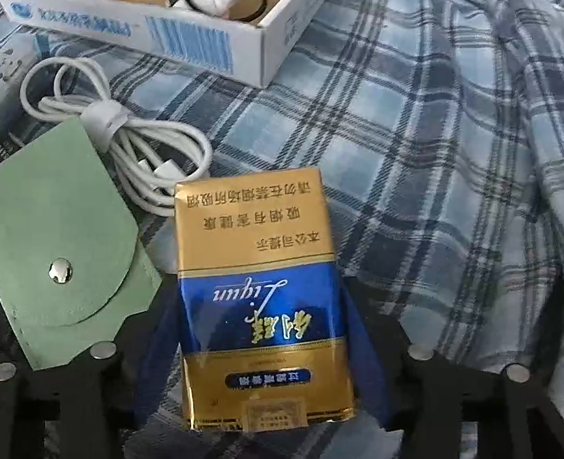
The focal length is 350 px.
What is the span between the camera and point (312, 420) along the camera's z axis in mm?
100

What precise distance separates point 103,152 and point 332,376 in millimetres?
128

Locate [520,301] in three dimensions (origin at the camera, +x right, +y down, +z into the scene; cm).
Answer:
(9.5, 3.1, 11.5)

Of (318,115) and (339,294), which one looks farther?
(318,115)

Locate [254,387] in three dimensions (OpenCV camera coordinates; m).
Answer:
(-0.008, 0.049, 0.102)

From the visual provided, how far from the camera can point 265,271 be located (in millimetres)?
111

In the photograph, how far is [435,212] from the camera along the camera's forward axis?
137mm

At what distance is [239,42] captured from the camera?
0.138 meters

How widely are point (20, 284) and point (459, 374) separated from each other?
0.500 feet

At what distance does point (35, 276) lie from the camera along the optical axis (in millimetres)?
113

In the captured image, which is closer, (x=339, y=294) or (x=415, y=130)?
(x=339, y=294)

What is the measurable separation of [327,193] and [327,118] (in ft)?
0.133

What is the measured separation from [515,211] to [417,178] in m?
0.057

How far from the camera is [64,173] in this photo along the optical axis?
4.78 inches

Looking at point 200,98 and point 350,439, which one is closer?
point 350,439

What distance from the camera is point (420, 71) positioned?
17.5cm

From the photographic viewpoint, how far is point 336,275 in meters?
0.111

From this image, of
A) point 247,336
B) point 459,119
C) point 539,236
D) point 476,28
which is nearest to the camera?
point 247,336

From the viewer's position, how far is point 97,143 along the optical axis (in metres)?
0.134

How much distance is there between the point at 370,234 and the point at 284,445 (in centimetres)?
9.0

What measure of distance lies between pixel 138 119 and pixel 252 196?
0.071m

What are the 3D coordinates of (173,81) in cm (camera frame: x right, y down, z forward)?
(-5.6, -7.7, 16.5)

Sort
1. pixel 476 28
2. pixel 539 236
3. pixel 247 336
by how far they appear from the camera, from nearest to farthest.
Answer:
pixel 247 336, pixel 539 236, pixel 476 28
